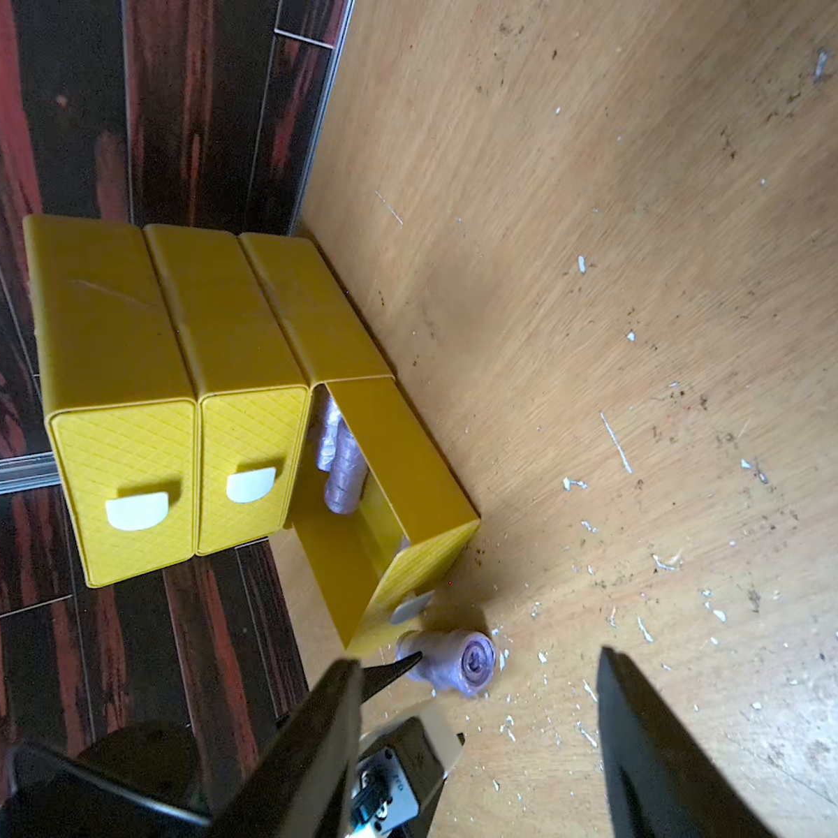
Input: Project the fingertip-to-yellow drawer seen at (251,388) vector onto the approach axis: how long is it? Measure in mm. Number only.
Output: 232
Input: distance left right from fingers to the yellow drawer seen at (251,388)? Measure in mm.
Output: left: 151
